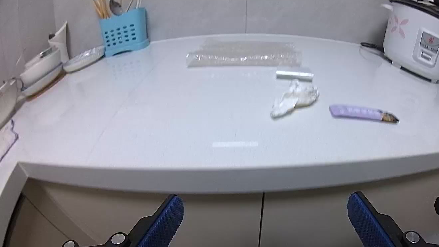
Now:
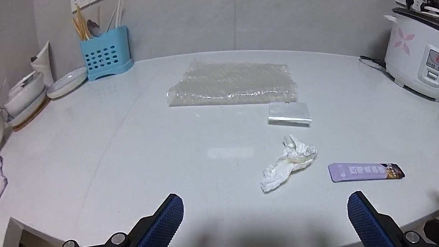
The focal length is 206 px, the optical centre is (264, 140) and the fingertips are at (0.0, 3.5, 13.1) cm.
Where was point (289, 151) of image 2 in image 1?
[294, 88]
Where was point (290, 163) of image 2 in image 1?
[295, 97]
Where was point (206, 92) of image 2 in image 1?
[222, 56]
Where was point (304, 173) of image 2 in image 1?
[307, 109]
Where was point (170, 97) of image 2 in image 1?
[189, 58]
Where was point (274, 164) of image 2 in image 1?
[281, 99]
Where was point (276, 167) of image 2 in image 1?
[283, 101]
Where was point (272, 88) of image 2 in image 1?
[280, 54]
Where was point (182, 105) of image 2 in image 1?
[199, 66]
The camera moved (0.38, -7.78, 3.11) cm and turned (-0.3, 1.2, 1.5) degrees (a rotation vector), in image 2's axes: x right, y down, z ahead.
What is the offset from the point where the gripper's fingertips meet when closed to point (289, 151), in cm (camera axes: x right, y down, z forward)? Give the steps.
In image 1: (294, 88)
Lens distortion: small
With the camera's turn undone = (294, 88) rotated by (0.3, -1.2, -1.5) degrees = (288, 86)
Disparity in y = 86 - 151 = -65 px
Pixels from centre = 86 - 140 = -54 px
Depth = (focal length * move down - pixels from centre * move ahead) / disparity = (206 * (-7.78) - (-54) * 3.11) / (-65) = (-1602.68 - (-167.94)) / (-65) = -1434.74 / (-65) = 22.1 cm
Right of the camera = (x - centre x) * depth / focal length = (289 - 264) * 22.1 / 206 = 2.7 cm
Down from the camera = (y - centre y) * depth / focal length = (151 - 140) * 22.1 / 206 = 1.2 cm
Offset = (right, down, depth) - fingertips = (2.7, 1.2, 22.1) - (0.0, 3.5, 13.1) = (2.7, -2.3, 9.0) cm
Between the fingers? no
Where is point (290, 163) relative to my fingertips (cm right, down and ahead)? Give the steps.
In image 1: (295, 97)
Lens distortion: small
With the camera's turn undone = (295, 97) rotated by (0.3, -1.2, -1.5) degrees = (289, 95)
Disparity in y = 95 - 163 = -68 px
Pixels from centre = 95 - 140 = -45 px
Depth = (focal length * move down - pixels from centre * move ahead) / disparity = (206 * (-7.78) - (-45) * 3.11) / (-68) = (-1602.68 - (-139.95)) / (-68) = -1462.73 / (-68) = 21.5 cm
Right of the camera = (x - centre x) * depth / focal length = (290 - 264) * 21.5 / 206 = 2.7 cm
Down from the camera = (y - centre y) * depth / focal length = (163 - 140) * 21.5 / 206 = 2.4 cm
Offset = (right, down, depth) - fingertips = (2.7, 2.4, 21.5) - (0.0, 3.5, 13.1) = (2.7, -1.1, 8.4) cm
Between the fingers? no
